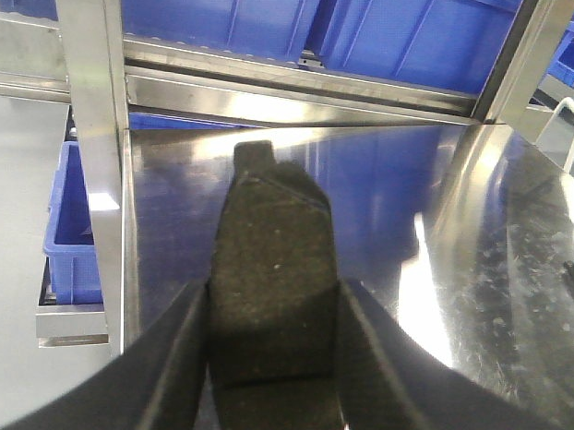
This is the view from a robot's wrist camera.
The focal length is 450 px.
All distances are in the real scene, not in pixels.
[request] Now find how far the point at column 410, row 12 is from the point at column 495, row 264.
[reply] 417 millimeters.
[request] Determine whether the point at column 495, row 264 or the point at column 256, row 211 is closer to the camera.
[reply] The point at column 256, row 211.
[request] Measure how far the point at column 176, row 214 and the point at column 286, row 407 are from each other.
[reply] 379 millimeters.
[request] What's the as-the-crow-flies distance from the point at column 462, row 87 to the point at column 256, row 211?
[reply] 813 millimeters.
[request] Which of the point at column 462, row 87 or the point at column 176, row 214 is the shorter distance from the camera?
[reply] The point at column 176, row 214.
